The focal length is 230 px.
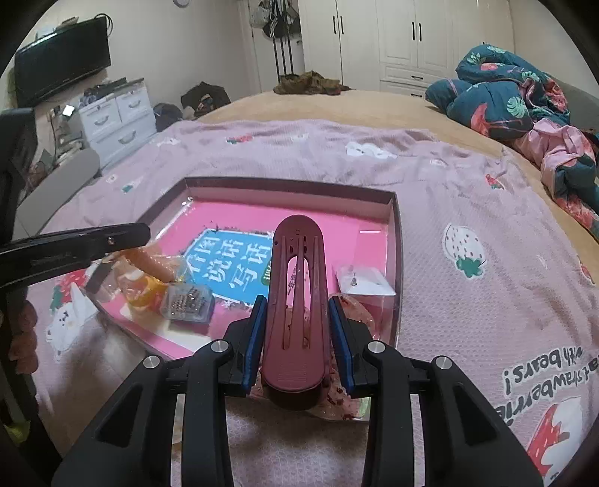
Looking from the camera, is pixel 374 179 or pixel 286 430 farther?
pixel 374 179

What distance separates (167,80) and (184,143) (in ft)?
6.04

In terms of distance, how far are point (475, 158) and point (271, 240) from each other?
0.48m

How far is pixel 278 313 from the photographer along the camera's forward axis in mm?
106

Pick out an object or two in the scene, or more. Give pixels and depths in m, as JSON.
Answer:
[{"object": "bead case", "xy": [187, 301], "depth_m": 0.181}, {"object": "maroon hair clip", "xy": [297, 296], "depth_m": 0.113}]

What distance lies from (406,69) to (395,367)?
8.679 feet

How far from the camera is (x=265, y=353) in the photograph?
8.5 cm

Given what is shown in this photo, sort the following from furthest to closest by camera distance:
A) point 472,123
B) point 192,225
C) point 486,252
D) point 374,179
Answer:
point 472,123 > point 374,179 > point 192,225 > point 486,252

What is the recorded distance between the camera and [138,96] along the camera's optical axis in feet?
3.33

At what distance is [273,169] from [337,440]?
14.17 inches

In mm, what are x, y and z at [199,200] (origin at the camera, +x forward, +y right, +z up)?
(329, -152, 70)

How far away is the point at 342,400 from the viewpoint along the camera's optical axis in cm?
10.2

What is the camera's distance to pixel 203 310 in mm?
180

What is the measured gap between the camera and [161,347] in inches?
6.58

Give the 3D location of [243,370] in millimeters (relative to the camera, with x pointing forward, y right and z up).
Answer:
(68, -18, -42)

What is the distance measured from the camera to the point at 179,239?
271mm

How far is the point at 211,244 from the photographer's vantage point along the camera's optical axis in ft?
0.84

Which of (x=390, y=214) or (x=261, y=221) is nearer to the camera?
(x=390, y=214)
